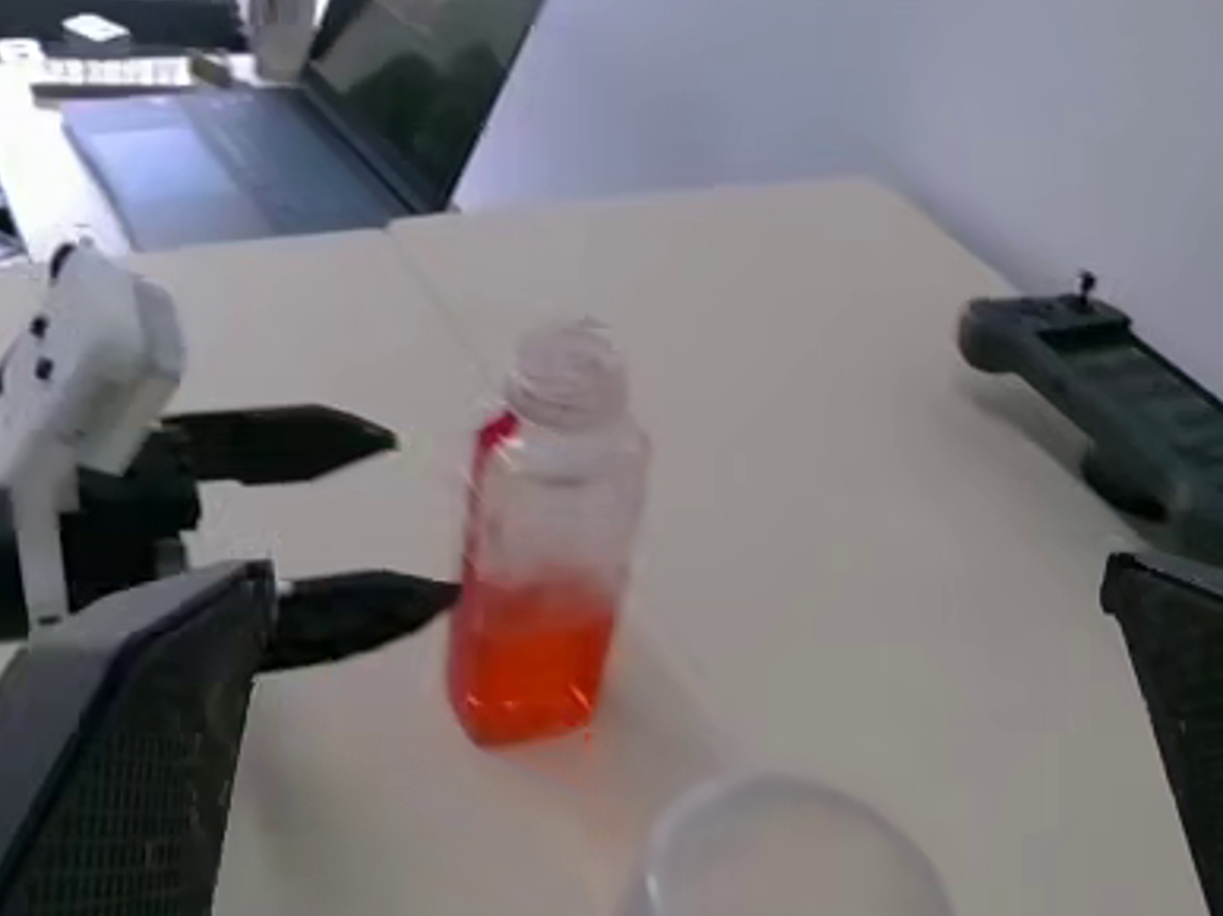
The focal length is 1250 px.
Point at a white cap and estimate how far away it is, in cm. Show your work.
Pixel: (567, 383)
Opposite edges: (567, 323), (567, 427)
Apparent size = 427 - 323 = 104 px
Real size ≈ 3.1 cm
Distance = focal length · real size / apparent size = 1250 · 3.1 / 104 = 37.3 cm
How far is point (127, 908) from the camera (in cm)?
7.2
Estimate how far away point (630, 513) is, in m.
0.42
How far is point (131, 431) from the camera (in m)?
0.32
